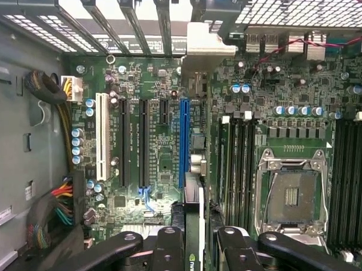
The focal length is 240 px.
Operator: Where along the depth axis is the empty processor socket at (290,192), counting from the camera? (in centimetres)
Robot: 25.0 centimetres or so.
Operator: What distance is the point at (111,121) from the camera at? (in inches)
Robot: About 9.5 inches from the camera.
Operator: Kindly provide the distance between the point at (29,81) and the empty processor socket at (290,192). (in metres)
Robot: My estimate is 0.262 metres.
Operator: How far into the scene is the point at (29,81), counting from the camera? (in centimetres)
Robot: About 17.5 centimetres.
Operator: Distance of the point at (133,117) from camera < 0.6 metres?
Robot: yes
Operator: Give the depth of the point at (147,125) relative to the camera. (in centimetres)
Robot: Approximately 23.8 centimetres.
